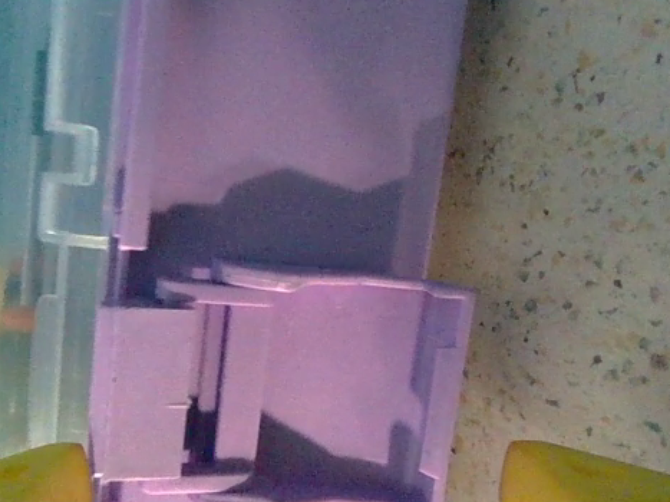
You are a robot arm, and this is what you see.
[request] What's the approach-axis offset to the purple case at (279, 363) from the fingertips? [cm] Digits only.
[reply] 1.4
